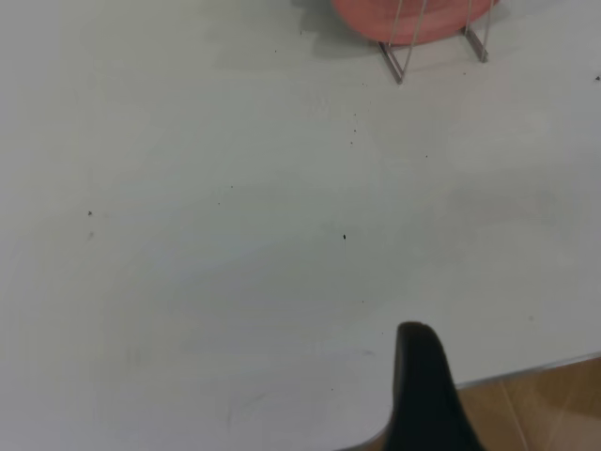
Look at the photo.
Is the camera more than 100 cm away from pixel (114, 143)?
1. No
2. Yes

1.

Estimate the distance that separates pixel (151, 272) and pixel (574, 98).
1. 65.5 cm
2. 40.1 cm

2.

closer to camera: pixel (211, 96) or pixel (151, 272)?
1. pixel (151, 272)
2. pixel (211, 96)

1.

What is the depth value of pixel (585, 52)?
1. 54.9 cm
2. 27.8 cm
3. 39.1 cm
4. 19.8 cm

1.

please estimate depth for pixel (143, 17)
1. 18.0 cm
2. 59.5 cm
3. 32.7 cm

2.

